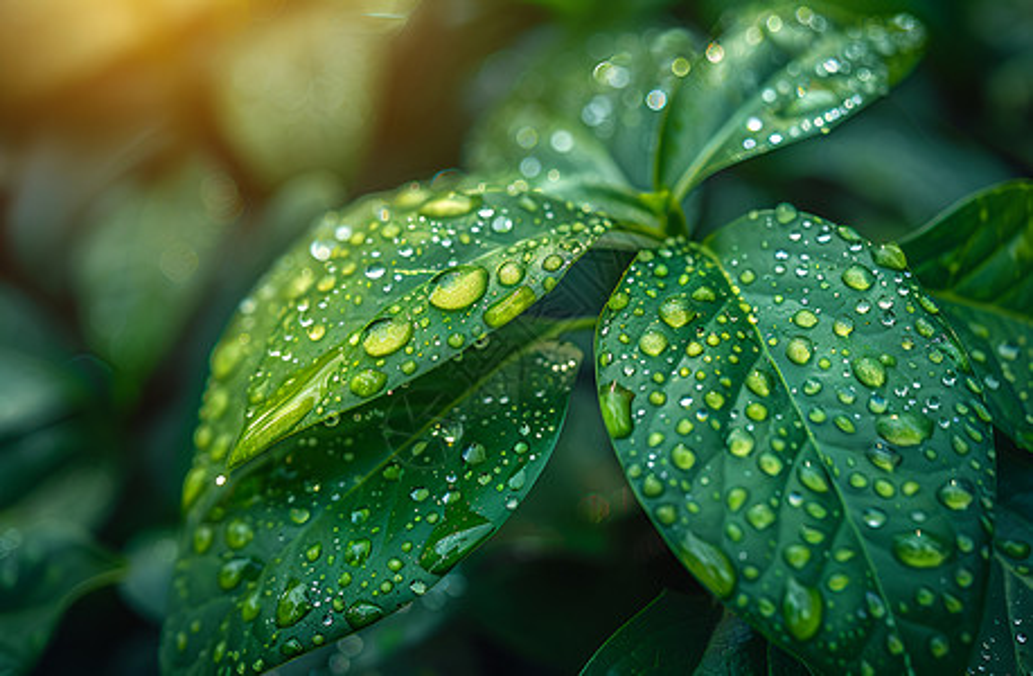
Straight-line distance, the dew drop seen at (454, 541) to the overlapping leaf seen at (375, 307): 2.7cm.
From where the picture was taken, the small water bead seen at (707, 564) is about 9.2cm away.
